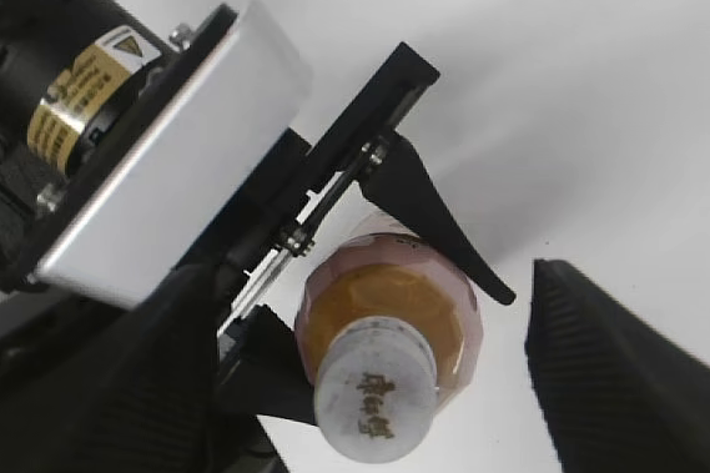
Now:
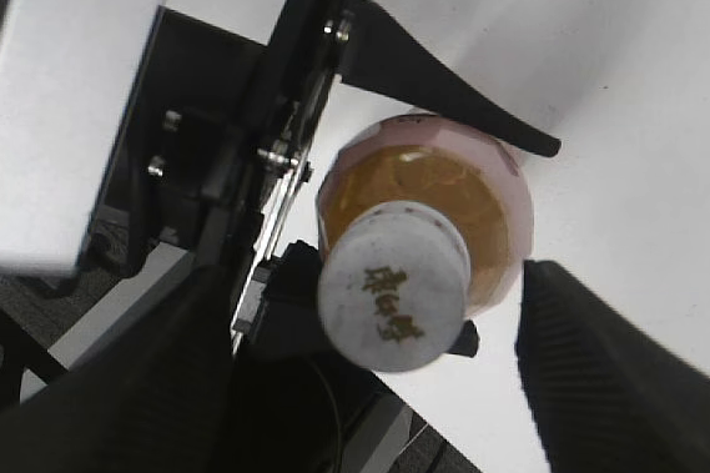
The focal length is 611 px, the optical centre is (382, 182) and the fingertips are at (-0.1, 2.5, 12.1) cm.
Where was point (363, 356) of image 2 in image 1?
[340, 441]
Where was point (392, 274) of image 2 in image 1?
[383, 382]
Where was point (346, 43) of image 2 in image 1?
[377, 166]
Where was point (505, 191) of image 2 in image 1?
[468, 327]
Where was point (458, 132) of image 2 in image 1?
[442, 265]
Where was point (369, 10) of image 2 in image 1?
[404, 146]
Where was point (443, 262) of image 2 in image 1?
[424, 383]
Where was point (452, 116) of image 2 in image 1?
[439, 249]
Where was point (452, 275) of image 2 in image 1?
[427, 394]
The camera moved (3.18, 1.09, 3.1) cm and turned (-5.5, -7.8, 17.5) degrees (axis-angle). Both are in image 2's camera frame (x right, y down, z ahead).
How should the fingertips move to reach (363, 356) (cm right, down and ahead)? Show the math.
In image 1: (340, 441)
Lens distortion: small
Without the rotation = (340, 441) rotated by (5.5, 7.8, -17.5) degrees = (491, 365)
Disparity in x = 491 - 363 = 128 px
Pixels from centre = 491 - 382 = 109 px
Depth = (focal length × move right - pixels from centre × move ahead) / disparity = (611 × 3.18 - 109 × 3.1) / 128 = (1942.98 - 337.9) / 128 = 1605.08 / 128 = 12.5 cm
Right of the camera = (x - centre x) × depth / focal length = (363 - 382) × 12.5 / 611 = -0.4 cm
Down from the camera = (y - centre y) × depth / focal length = (356 - 182) × 12.5 / 611 = 3.6 cm
Offset = (right, down, depth) - fingertips = (-0.4, 3.6, 12.5) - (-0.1, 2.5, 12.1) = (-0.3, 1.1, 0.4) cm
Between the fingers? maybe
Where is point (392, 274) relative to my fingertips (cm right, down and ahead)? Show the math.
In image 1: (383, 382)
Lens distortion: small
Without the rotation = (383, 382) rotated by (5.5, 7.8, -17.5) degrees = (515, 300)
Disparity in x = 515 - 392 = 123 px
Pixels from centre = 515 - 382 = 133 px
Depth = (focal length × move right - pixels from centre × move ahead) / disparity = (611 × 3.18 - 133 × 3.1) / 123 = (1942.98 - 412.3) / 123 = 1530.68 / 123 = 12.4 cm
Right of the camera = (x - centre x) × depth / focal length = (392 - 382) × 12.4 / 611 = 0.2 cm
Down from the camera = (y - centre y) × depth / focal length = (274 - 182) × 12.4 / 611 = 1.9 cm
Offset = (right, down, depth) - fingertips = (0.2, 1.9, 12.4) - (-0.1, 2.5, 12.1) = (0.3, -0.6, 0.3) cm
Between the fingers? maybe
